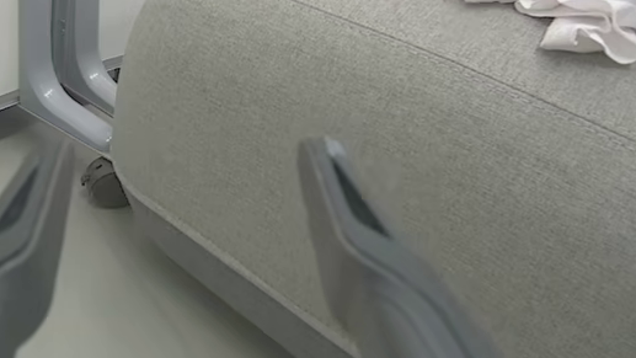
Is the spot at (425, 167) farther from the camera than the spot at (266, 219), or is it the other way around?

the spot at (266, 219)

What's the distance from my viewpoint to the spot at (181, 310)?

around 0.589m

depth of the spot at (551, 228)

around 0.345m

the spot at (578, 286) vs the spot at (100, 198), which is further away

the spot at (100, 198)

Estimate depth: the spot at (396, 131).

around 0.372m

